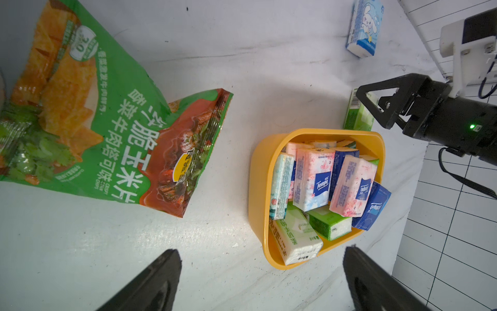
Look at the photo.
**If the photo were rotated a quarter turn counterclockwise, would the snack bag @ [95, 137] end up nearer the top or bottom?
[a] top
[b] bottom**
[b]

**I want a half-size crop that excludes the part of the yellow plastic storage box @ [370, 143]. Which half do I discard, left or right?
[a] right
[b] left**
[a]

